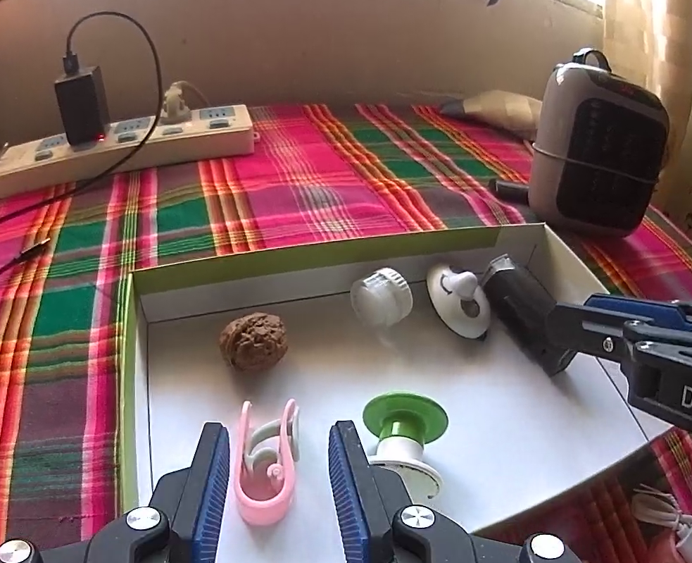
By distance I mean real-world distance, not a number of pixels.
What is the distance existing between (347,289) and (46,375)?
0.537 feet

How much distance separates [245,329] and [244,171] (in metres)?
0.201

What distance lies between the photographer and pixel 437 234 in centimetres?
23.0

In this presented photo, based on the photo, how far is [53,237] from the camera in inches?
10.16

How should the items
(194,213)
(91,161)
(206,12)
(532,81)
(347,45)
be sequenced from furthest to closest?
(532,81)
(347,45)
(206,12)
(91,161)
(194,213)

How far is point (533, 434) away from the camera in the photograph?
7.07 inches

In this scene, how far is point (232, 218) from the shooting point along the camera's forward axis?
0.935 feet

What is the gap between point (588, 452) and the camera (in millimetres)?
173

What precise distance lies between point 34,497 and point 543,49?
740 mm

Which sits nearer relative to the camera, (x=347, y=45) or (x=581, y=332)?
(x=581, y=332)

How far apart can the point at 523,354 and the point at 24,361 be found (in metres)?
0.262

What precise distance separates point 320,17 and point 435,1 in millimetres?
153

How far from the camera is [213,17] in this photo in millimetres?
426

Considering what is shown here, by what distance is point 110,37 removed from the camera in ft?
1.304

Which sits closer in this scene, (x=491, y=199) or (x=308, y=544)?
(x=308, y=544)

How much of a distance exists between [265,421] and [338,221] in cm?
15.9

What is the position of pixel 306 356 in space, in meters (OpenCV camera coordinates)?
(-0.018, 0.035, 0.200)

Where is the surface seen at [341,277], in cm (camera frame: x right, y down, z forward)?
(-0.2, -0.2, 22.6)

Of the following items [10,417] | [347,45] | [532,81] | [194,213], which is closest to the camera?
[10,417]

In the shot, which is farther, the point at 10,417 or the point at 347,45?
the point at 347,45

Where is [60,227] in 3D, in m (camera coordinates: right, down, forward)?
(-0.208, -0.045, 0.269)

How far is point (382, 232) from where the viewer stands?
0.943 feet

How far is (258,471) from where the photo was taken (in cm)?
14.0
